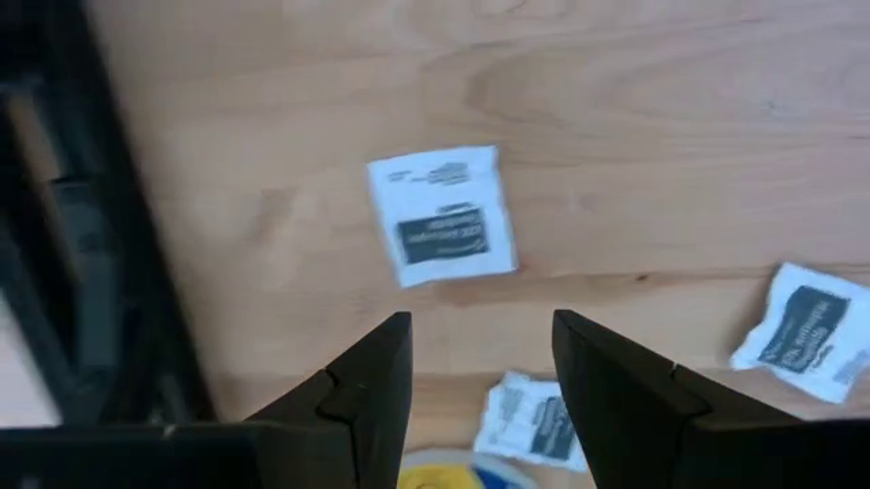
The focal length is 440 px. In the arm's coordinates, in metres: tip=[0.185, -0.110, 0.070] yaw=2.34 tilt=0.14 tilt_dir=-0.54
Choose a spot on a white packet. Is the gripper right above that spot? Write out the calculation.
White packet: at (808, 341)
Going straight down, the gripper lands at: (488, 227)
Error right in the image ≈ 0.131 m
Error up in the image ≈ -0.043 m
Image right, in the arm's axes = (cos(yaw), sin(yaw)) = (cos(2.34), sin(2.34)) = (-0.696, 0.718)
Image up, in the arm's axes = (-sin(yaw), cos(yaw)) = (-0.718, -0.696)
Move = error right × image right + error up × image up = 0.131 × (-0.696, 0.718) + (-0.043) × (-0.718, -0.696) = (-0.060, 0.124) m
Target = tip + move = (0.185, -0.110) + (-0.060, 0.124) = (0.125, 0.014) m
Distance to move = √((-0.060)² + 0.124²) = 0.138 m
Lined up (within 0.02 m)? 0.138 ≥ 0.02, so no
